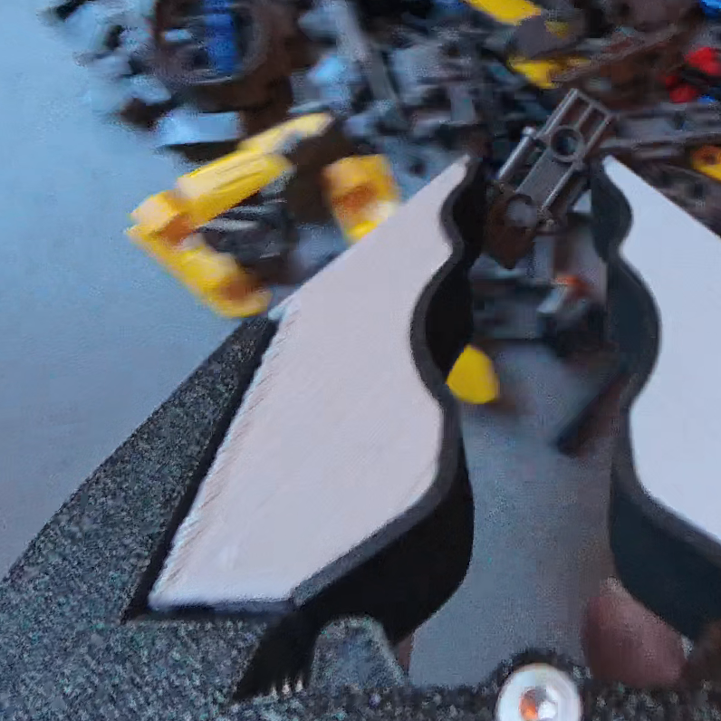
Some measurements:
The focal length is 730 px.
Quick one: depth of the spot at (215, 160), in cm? 19.9 cm.
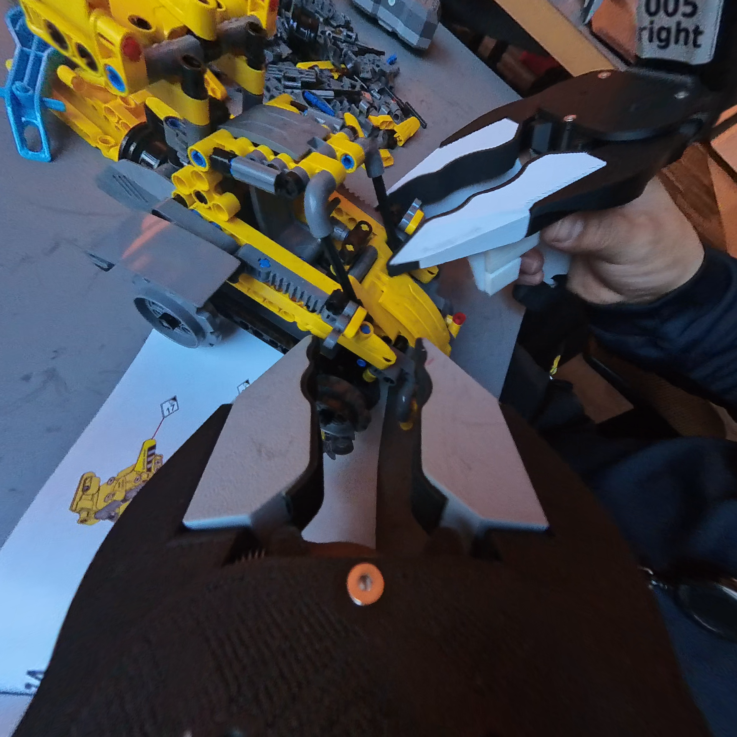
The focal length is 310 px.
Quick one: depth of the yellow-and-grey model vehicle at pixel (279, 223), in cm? 12.6 cm.
